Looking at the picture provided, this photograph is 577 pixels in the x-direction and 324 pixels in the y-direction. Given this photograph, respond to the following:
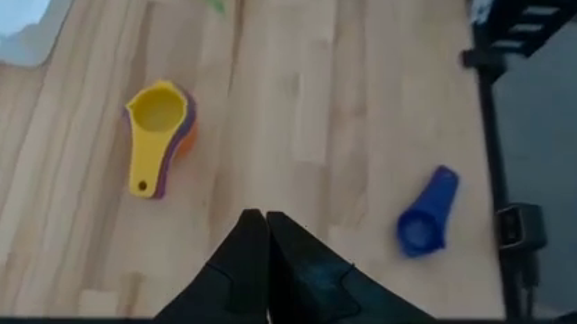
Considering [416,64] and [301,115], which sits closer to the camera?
[301,115]

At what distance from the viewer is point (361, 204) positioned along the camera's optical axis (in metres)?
0.56

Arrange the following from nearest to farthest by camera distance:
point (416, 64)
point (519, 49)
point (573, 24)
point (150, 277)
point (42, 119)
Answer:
point (150, 277) < point (42, 119) < point (416, 64) < point (519, 49) < point (573, 24)

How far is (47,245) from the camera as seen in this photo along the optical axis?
49.6 cm

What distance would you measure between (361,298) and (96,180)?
528mm

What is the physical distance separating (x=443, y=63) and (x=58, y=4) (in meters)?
0.54

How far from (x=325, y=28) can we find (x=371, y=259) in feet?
1.09

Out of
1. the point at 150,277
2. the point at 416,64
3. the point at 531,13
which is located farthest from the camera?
the point at 531,13

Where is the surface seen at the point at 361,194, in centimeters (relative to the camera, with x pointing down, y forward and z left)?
(4.0, 56.5, -8.7)

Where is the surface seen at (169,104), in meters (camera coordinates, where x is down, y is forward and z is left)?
(-0.068, 0.520, 0.141)

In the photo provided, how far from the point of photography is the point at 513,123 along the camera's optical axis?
1.66m

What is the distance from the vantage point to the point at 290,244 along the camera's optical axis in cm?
8.7

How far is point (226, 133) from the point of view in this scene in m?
0.58

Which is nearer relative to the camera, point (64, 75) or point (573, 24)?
point (64, 75)

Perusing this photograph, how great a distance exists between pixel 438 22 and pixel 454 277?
1.197 feet

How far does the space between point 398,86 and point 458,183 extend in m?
0.15

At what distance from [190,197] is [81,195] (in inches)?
5.32

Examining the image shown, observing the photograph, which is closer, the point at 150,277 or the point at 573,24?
the point at 150,277

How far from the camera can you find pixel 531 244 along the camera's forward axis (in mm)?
511

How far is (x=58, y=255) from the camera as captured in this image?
49.4 cm

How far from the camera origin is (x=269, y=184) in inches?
21.91

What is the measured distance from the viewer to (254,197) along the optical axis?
0.55 meters

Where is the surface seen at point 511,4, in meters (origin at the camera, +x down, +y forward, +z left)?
(-0.259, 0.785, -0.362)
